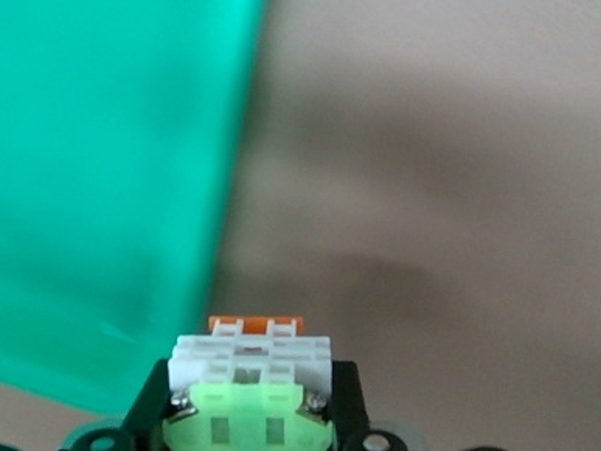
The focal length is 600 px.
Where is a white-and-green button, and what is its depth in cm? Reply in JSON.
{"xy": [249, 409], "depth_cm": 12.7}
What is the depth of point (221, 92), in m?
0.23
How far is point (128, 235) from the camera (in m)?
0.28
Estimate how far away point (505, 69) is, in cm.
23.1
